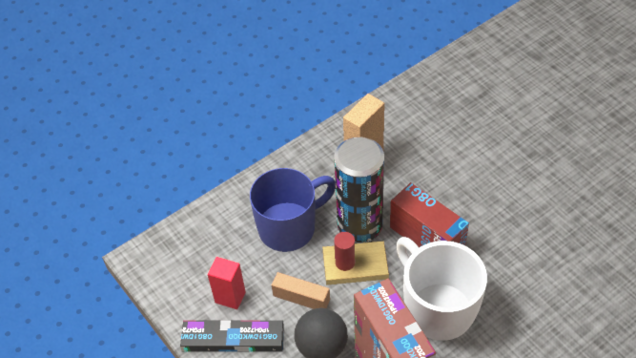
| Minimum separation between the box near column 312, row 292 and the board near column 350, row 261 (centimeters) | 1.6 cm |
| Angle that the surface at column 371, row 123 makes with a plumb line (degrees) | 1° |
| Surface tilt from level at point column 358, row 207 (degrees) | 90° |
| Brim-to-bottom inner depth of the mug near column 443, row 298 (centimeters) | 7.2 cm |
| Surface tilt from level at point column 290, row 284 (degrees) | 1° |
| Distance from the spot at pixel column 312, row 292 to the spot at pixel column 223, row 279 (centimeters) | 9.9 cm |
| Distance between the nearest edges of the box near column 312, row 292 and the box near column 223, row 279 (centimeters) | 3.1 cm |
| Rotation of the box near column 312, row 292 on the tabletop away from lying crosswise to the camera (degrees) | 21° |
